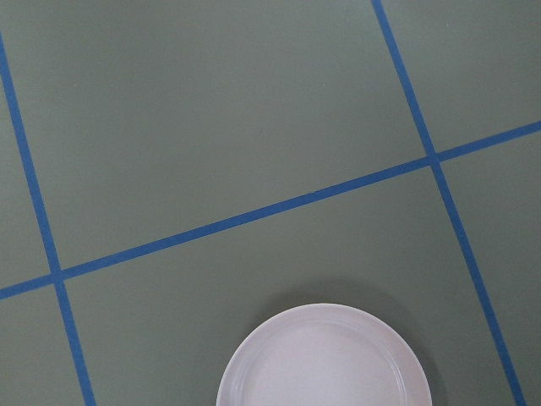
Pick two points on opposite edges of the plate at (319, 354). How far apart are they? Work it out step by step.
Actual span ≈ 17.1 cm
Edges: (233, 354), (414, 354)
Span in pixels = 414 - 233 = 181 px
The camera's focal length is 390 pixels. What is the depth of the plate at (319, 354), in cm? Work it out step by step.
Depth = focal length * actual span / span in pixels = 390 * 17.1 / 181 = 36.8 cm
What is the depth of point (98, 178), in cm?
40.8
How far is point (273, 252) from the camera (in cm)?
40.3
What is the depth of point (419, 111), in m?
0.42
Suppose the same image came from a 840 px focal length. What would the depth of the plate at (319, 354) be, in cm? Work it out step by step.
Depth = focal length * actual span / span in pixels = 840 * 17.1 / 181 = 79.4 cm
